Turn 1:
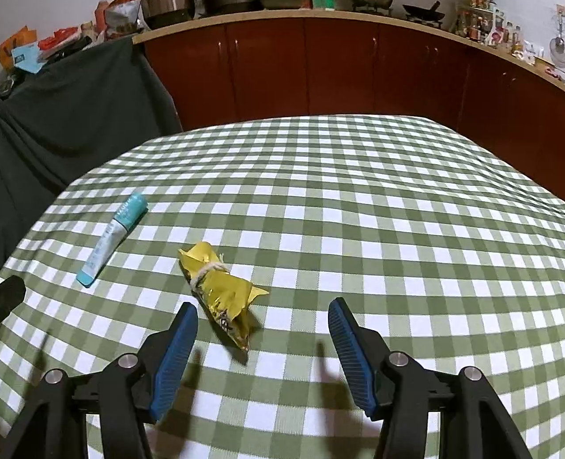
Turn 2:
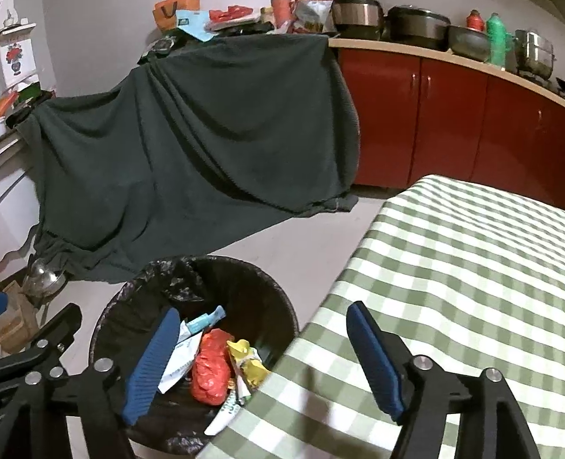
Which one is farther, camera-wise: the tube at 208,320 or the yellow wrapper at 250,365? the tube
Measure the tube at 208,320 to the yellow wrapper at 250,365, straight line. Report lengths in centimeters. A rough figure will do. 9 centimetres
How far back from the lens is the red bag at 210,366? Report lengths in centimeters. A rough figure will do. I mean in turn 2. 26 centimetres
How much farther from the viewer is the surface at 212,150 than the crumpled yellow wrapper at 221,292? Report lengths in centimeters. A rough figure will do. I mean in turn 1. 20 centimetres
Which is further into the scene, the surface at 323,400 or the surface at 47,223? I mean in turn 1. the surface at 47,223
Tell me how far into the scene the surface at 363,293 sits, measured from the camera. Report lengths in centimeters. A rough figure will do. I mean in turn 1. 16 centimetres
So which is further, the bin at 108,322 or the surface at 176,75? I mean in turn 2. the surface at 176,75
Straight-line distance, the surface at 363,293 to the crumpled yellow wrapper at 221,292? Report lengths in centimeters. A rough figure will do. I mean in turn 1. 9 centimetres
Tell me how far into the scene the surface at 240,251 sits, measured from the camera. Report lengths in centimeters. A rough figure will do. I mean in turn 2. 111 centimetres
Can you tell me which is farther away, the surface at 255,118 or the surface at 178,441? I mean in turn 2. the surface at 255,118
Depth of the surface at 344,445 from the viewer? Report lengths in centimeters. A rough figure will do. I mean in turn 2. 11 centimetres
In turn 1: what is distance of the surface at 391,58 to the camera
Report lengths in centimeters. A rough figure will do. 110 centimetres
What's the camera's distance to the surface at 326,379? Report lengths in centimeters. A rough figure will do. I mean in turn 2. 14 centimetres
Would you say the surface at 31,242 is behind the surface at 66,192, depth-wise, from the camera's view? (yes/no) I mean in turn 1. no
